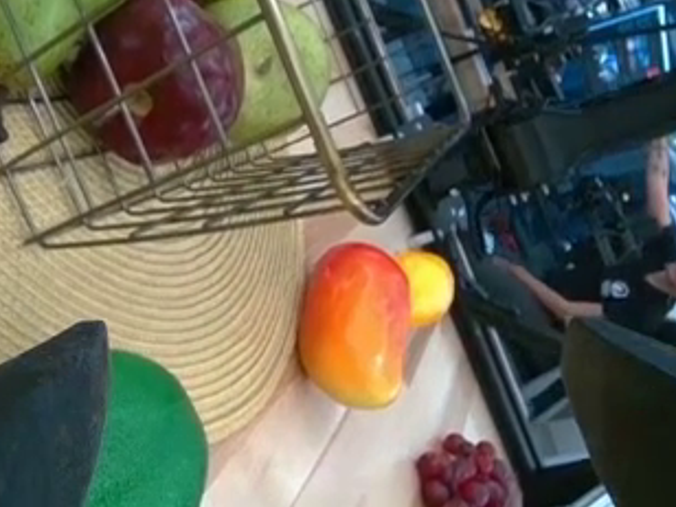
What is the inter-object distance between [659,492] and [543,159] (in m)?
0.64

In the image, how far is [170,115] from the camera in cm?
27.1

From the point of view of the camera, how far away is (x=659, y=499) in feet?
0.29

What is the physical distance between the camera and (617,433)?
9.6cm

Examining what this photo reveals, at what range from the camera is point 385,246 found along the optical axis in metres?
0.65

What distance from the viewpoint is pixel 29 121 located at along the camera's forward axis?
0.868 ft

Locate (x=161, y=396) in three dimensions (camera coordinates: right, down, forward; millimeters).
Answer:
(-52, 42, 206)

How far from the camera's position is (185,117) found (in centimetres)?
27.2

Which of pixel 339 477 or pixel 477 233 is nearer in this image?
pixel 339 477

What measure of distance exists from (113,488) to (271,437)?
0.659 ft

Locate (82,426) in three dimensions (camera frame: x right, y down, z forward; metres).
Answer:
(-0.034, 0.023, 0.092)

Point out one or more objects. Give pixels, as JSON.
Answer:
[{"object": "dark red fruit", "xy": [156, 69]}]

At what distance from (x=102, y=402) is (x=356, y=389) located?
0.31 metres

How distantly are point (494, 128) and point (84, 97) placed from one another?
52.3 cm

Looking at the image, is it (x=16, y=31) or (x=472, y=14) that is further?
(x=472, y=14)

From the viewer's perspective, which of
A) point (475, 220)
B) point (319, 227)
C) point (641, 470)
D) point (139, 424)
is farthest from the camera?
point (475, 220)

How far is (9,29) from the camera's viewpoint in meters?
0.23

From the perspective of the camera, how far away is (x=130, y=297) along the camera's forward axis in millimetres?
291
